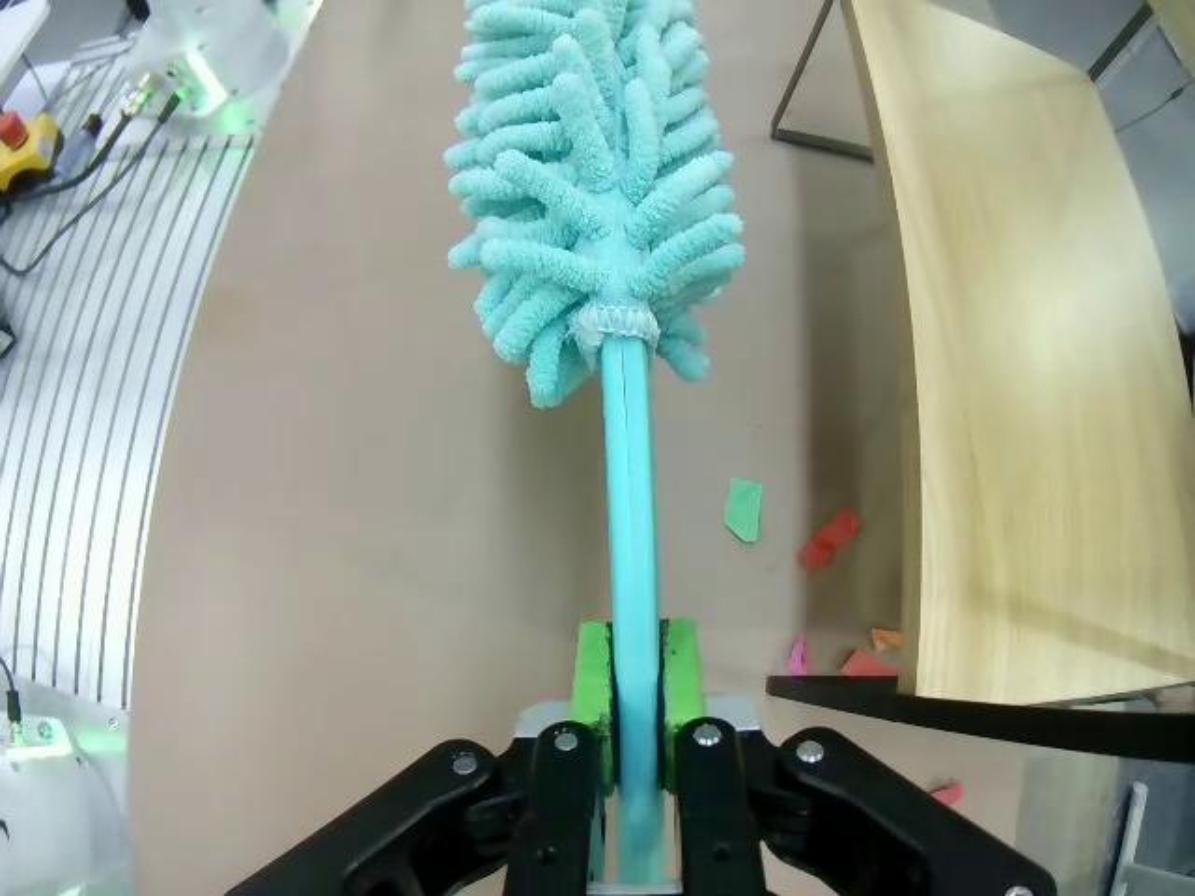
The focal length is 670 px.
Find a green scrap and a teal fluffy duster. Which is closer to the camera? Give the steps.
Green scrap: pixel (744, 499), depth ~ 39.9 cm
Teal fluffy duster: pixel (590, 167), depth ~ 13.8 cm
Compare the depths: 13.8 < 39.9
Closer to the camera: teal fluffy duster
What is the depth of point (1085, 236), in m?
0.283
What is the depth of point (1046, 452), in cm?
25.0
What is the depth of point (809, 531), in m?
0.398
